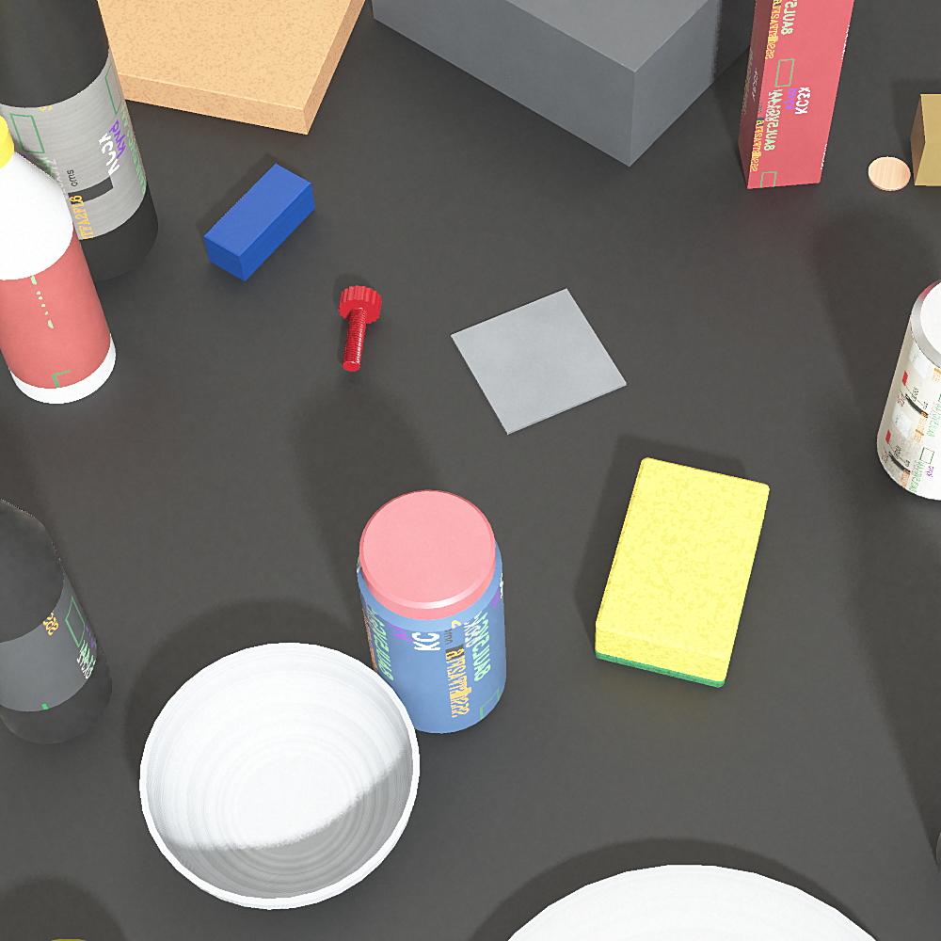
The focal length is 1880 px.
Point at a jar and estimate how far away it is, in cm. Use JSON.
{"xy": [435, 608], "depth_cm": 84.0}
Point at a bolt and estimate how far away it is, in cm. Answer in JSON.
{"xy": [358, 315], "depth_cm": 107.5}
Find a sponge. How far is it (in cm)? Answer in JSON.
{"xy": [680, 572], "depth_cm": 95.9}
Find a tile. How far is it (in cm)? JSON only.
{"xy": [537, 360], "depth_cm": 107.2}
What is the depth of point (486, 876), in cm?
91.5
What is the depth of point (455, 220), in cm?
113.0
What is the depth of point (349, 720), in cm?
94.3
